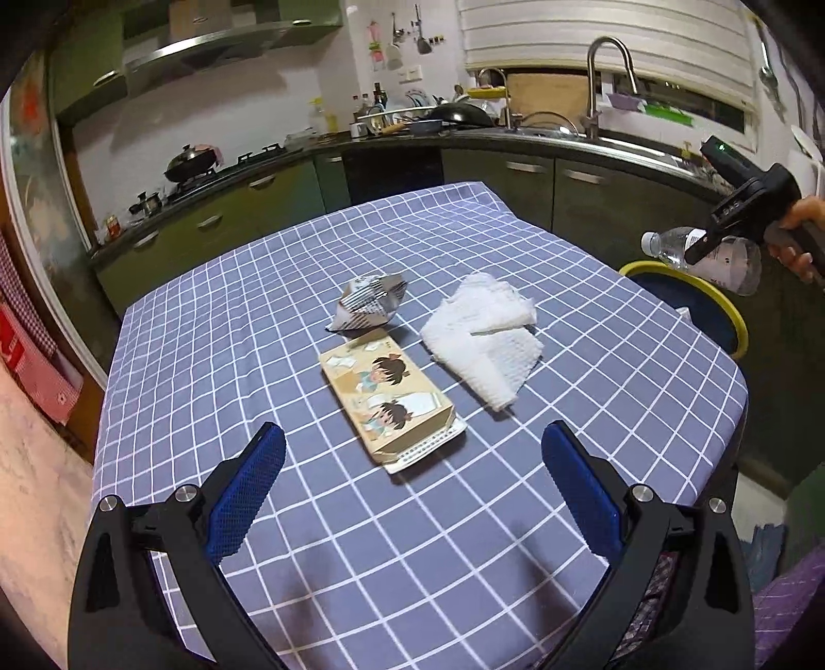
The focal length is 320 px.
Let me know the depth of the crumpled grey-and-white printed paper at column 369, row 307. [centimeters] 23.0 cm
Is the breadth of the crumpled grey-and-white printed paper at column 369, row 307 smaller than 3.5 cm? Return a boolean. false
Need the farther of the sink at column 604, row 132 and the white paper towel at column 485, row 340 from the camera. the sink
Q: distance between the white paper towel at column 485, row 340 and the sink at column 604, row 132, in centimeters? 125.3 cm
